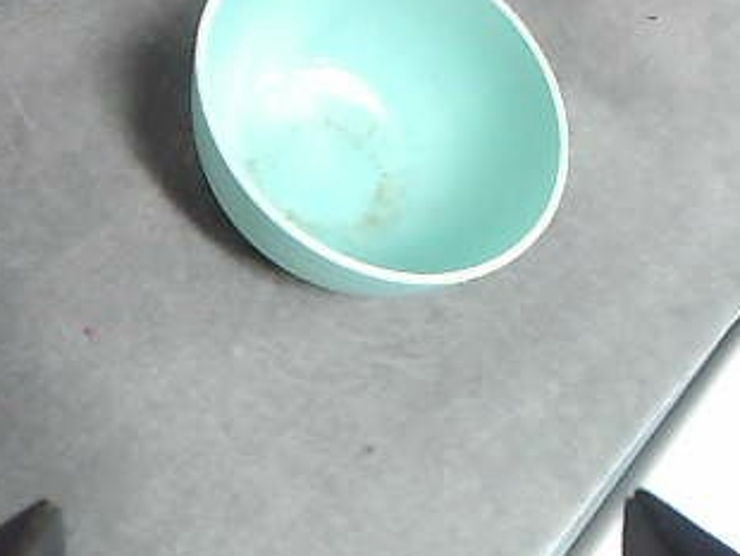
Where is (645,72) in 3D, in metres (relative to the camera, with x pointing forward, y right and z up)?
(0.447, 0.113, 0.084)

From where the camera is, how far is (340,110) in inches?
15.15

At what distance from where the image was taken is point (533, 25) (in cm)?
43.4

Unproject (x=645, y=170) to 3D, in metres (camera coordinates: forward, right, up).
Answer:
(0.427, 0.108, 0.042)

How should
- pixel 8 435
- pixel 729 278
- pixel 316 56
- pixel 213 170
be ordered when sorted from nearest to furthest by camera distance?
pixel 8 435 → pixel 213 170 → pixel 316 56 → pixel 729 278

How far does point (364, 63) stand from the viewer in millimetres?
377

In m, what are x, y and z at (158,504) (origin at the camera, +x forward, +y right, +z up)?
(0.306, -0.060, -0.064)

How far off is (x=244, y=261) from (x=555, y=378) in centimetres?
11.5

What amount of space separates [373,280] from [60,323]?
9.2 cm

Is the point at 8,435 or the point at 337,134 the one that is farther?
the point at 337,134

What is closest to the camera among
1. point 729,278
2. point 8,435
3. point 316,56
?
point 8,435

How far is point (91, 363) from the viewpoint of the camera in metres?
0.313

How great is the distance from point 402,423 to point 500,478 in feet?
0.122

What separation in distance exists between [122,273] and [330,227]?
0.072 meters

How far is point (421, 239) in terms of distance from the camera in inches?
14.28

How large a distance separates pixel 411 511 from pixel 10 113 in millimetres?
175

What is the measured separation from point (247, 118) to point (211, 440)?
11.2 cm

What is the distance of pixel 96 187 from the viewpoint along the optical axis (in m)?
0.335

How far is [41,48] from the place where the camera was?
345mm

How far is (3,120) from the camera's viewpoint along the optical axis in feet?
1.084

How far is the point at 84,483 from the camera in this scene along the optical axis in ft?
0.986

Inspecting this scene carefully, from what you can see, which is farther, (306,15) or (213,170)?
(306,15)

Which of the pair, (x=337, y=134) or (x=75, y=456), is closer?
(x=75, y=456)
